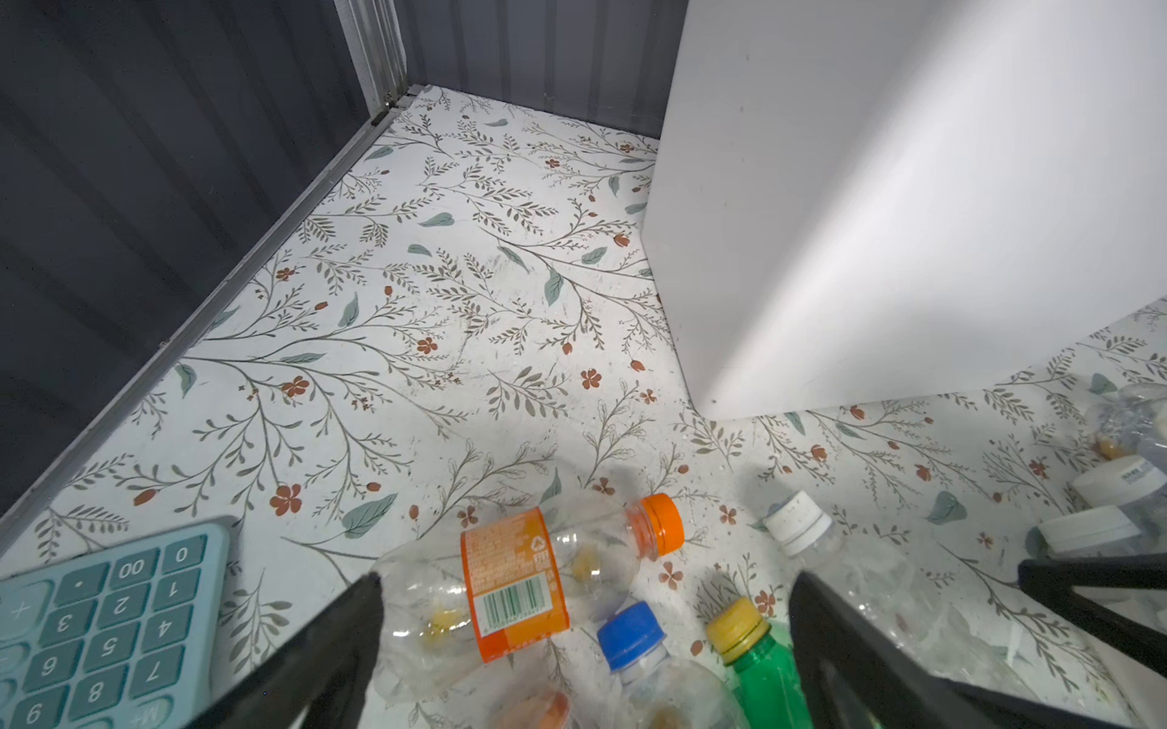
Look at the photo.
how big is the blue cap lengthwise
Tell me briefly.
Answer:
Somewhere around 2.9 cm.
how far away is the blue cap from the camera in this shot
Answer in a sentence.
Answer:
Its depth is about 19.5 cm.
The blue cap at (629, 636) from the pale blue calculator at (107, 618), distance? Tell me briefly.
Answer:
Roughly 25.2 cm in a straight line.
